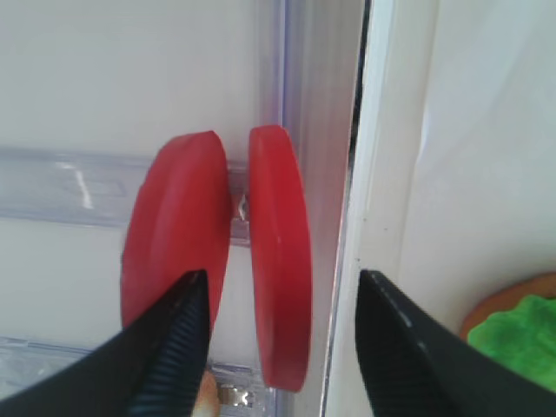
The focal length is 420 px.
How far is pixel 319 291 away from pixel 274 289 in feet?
0.33

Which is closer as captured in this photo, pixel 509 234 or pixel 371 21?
pixel 371 21

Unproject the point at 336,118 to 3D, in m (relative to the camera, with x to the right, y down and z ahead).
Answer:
(0.022, -0.027, 0.161)

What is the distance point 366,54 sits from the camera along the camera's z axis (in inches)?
5.91

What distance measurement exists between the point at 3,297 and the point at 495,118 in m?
0.25

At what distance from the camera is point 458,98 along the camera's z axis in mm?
152

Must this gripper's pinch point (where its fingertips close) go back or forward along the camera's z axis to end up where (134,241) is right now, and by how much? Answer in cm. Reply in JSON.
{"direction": "back", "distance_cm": 2.0}

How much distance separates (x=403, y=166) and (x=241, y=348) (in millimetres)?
125

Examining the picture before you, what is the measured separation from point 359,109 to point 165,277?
0.310 ft

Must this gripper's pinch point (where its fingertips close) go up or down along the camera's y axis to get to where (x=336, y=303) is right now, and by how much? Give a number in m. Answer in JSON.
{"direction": "down", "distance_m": 0.024}

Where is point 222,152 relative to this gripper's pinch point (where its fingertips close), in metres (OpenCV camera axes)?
(-0.022, -0.042, 0.036)

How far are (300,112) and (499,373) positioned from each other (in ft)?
0.37

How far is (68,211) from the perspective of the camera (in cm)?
19.6

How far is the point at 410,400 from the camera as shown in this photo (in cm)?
7.7

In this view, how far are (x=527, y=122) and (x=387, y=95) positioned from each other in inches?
1.98

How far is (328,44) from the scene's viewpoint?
0.15 meters

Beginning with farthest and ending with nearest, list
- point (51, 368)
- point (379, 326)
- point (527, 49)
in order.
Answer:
point (51, 368), point (527, 49), point (379, 326)

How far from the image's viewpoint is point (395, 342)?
0.09 metres

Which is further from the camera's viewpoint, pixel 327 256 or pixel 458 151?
pixel 327 256

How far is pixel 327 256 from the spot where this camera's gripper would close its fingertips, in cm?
6.8

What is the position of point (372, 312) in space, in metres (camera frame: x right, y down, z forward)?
(0.022, 0.029, 0.101)

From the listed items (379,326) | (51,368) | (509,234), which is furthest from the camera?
(51,368)

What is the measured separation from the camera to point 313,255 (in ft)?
0.62

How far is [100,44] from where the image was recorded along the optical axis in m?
0.16

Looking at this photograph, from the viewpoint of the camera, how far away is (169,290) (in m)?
0.10

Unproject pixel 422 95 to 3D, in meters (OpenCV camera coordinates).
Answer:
(0.051, -0.034, 0.154)
